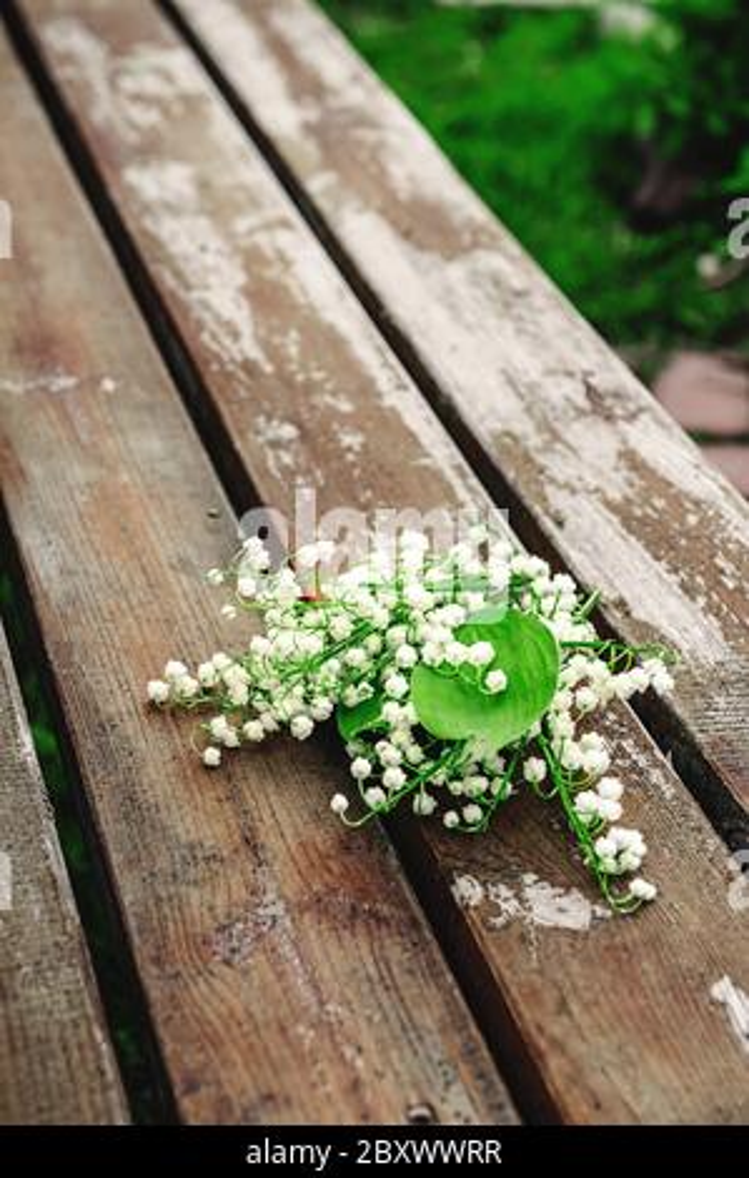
The green leaf at (482,708) appears at a camera distance of 819 millimeters.
The distance of the green leaf at (482,708) from the bouquet of lily of the valley at (434,685) is about 19 millimeters.
Checking the spot at pixel (369,677) against the spot at pixel (417,477), the farther from the camera turns out to be the spot at pixel (417,477).
The camera is separated from the bouquet of lily of the valley by 823 millimeters.
